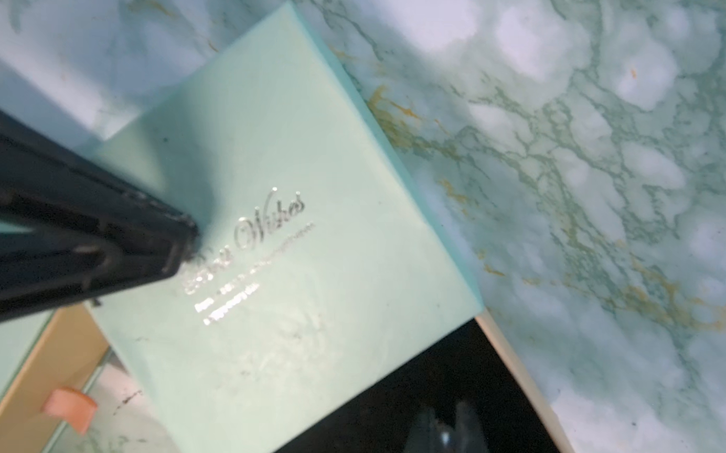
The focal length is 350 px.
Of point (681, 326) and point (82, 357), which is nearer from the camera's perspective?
point (681, 326)

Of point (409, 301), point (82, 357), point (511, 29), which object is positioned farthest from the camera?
point (82, 357)

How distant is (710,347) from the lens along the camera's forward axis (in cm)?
10.4

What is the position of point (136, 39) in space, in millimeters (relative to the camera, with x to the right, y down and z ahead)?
(-79, -63, 146)

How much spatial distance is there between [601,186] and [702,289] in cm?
5.0

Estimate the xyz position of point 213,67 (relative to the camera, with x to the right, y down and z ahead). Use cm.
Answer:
(-3.8, -3.9, 10.3)

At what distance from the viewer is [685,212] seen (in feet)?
0.342

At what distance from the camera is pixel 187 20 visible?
0.464 feet

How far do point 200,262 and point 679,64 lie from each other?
0.164m

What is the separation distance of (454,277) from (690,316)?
0.310 ft

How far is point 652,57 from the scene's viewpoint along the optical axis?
10.5 centimetres

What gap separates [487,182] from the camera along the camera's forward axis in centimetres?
11.9

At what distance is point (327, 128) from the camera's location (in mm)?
96

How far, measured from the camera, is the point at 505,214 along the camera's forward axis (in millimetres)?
118

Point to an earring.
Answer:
(446, 438)

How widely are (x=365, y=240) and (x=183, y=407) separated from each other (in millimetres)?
67

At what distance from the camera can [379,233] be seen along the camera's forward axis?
9.4 centimetres

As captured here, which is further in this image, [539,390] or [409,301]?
[539,390]
